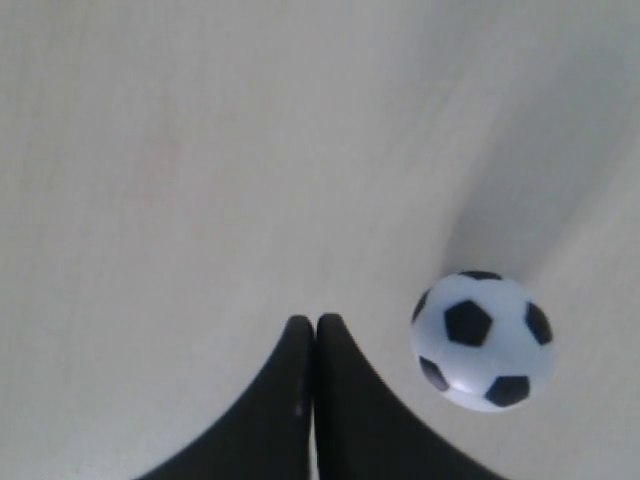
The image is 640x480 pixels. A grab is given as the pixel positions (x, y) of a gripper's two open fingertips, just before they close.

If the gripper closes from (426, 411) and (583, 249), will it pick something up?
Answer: Yes

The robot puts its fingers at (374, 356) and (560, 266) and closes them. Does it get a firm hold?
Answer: Yes

